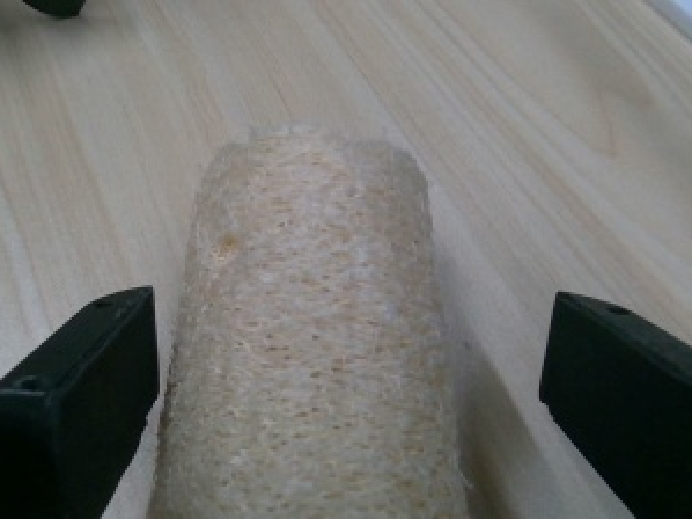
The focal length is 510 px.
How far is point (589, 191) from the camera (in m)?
0.13
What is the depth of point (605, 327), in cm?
7.6
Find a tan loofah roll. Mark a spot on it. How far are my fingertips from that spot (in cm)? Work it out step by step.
Where the fingertips would meet: at (339, 307), depth ≈ 11.2 cm
Tan loofah roll: at (308, 455), depth ≈ 6.2 cm
Ahead = object depth - fingertip depth = 6.2 - 11.2 = -5.0 cm
Right of the fingertips ≈ -0.8 cm
Down from the fingertips ≈ 1.5 cm
Total distance = √(ahead² + right² + down²) = √((-5.0)² + (-0.8)² + 1.5²) = 5.3 cm
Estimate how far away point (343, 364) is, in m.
0.07
